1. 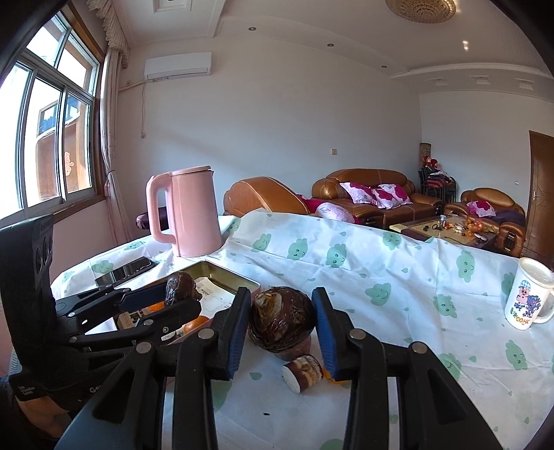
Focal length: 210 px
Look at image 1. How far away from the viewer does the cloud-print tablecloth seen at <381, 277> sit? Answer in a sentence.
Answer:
The cloud-print tablecloth seen at <381, 277> appears at a camera distance of 0.36 meters.
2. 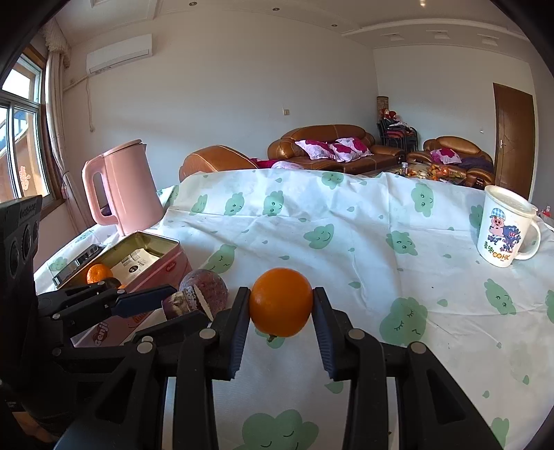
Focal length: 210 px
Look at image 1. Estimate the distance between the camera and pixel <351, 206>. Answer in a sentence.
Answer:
The estimated depth of pixel <351, 206> from the camera is 2.19 meters.
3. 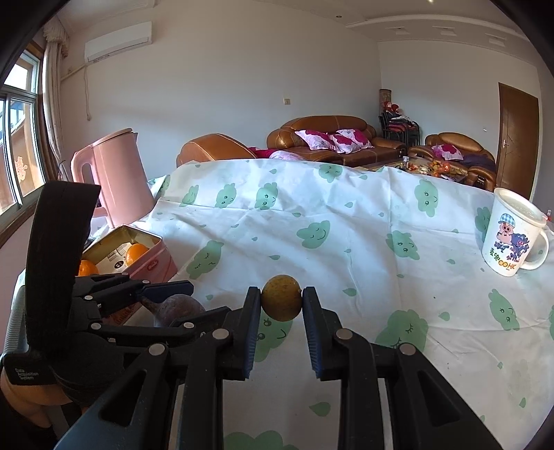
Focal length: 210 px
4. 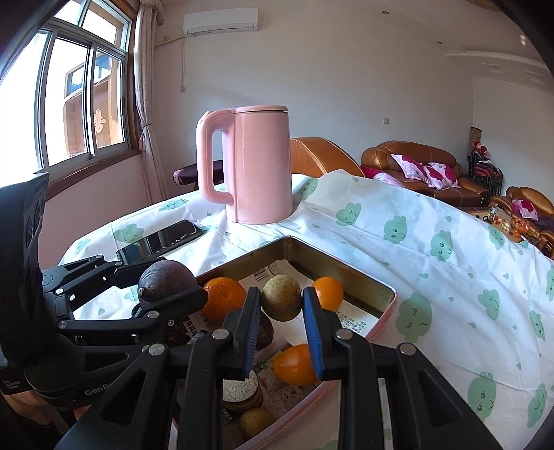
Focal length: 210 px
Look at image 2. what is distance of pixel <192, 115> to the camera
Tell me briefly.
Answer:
Pixel <192, 115> lies at roughly 2.00 meters from the camera.
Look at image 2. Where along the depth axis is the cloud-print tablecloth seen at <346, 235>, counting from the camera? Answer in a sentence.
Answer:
The z-distance from the camera to the cloud-print tablecloth seen at <346, 235> is 0.30 meters.
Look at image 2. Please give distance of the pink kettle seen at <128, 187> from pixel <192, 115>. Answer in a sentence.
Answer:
The vector from the pink kettle seen at <128, 187> to pixel <192, 115> has a length of 2.18 meters.
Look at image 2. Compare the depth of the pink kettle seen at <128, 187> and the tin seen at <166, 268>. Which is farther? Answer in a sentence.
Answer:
Seen from the camera, of the pink kettle seen at <128, 187> and the tin seen at <166, 268> the further one is the pink kettle.
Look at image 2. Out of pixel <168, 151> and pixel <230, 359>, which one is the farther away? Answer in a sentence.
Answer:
Ranking pixel <168, 151> and pixel <230, 359> by depth, the farther comes out as pixel <168, 151>.
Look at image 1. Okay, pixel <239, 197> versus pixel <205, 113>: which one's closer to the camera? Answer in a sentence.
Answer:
Of pixel <239, 197> and pixel <205, 113>, nearest the camera position is pixel <239, 197>.
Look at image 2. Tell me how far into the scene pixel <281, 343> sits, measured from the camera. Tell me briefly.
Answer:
Measured from the camera, pixel <281, 343> is 0.17 meters away.
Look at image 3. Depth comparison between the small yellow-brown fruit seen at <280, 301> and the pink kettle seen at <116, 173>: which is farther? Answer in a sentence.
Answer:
As for the small yellow-brown fruit seen at <280, 301> and the pink kettle seen at <116, 173>, the farther away is the pink kettle.
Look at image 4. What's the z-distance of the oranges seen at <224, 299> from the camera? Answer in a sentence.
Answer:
From the look of it, the oranges seen at <224, 299> are 0.18 meters from the camera.
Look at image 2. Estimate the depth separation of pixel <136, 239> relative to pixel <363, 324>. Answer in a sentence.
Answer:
Pixel <136, 239> is more remote from the camera than pixel <363, 324> by 0.14 meters.
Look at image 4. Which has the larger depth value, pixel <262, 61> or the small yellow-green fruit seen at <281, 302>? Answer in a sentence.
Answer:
Between pixel <262, 61> and the small yellow-green fruit seen at <281, 302>, the object deeper in the scene is pixel <262, 61>.
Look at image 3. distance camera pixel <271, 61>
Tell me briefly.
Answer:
The distance between the lens and pixel <271, 61> is 2.09 meters.
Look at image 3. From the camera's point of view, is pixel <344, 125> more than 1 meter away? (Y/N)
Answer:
Y
